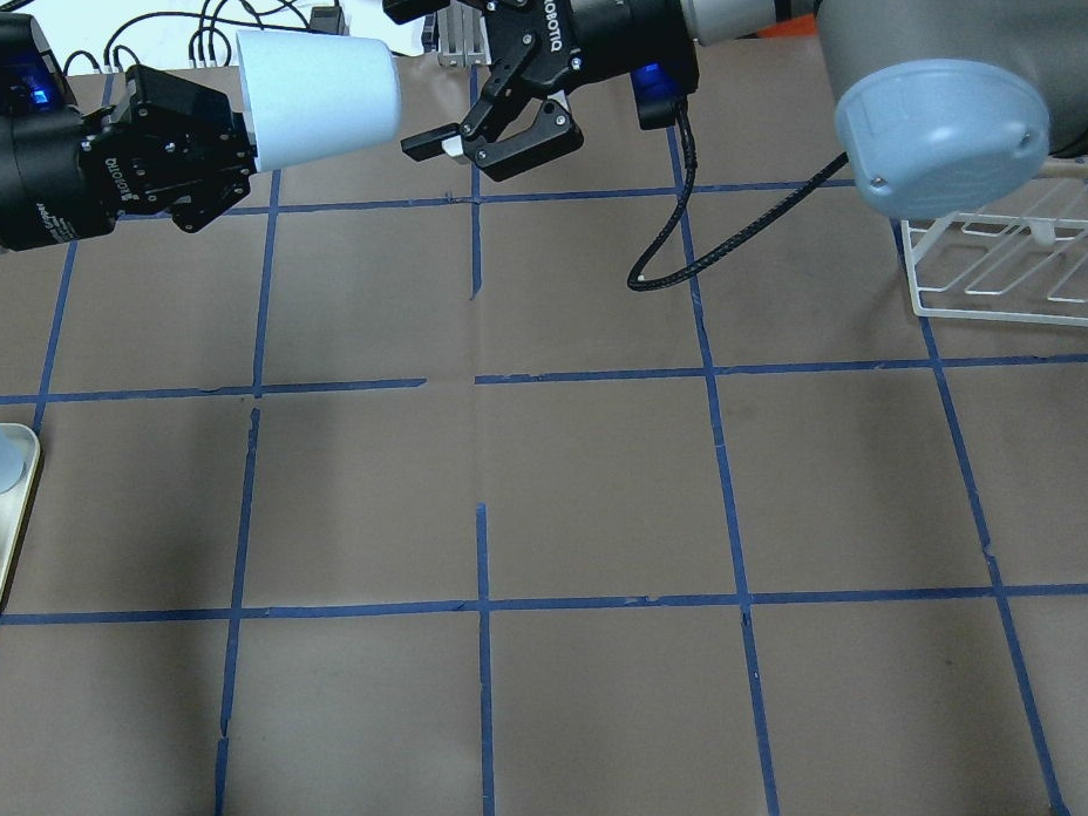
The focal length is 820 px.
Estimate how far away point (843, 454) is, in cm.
83.0
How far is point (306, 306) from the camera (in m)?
0.939
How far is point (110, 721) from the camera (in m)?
0.761
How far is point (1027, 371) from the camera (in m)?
0.855
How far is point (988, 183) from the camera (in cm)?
35.7
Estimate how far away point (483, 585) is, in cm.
79.4
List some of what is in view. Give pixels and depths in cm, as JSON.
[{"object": "white wire dish rack", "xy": [1027, 265], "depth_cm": 85.2}]
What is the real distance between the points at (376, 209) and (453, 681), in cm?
54.6
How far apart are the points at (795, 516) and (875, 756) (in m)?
0.219
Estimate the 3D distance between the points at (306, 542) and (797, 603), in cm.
47.7
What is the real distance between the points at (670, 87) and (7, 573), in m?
0.761
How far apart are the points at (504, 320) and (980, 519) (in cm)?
51.3
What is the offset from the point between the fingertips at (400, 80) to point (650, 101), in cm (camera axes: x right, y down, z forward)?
15.3, 1.3, -0.1
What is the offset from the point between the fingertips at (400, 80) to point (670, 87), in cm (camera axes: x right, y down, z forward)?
16.6, 0.5, -0.1
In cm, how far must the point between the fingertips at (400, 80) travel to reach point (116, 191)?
18.3
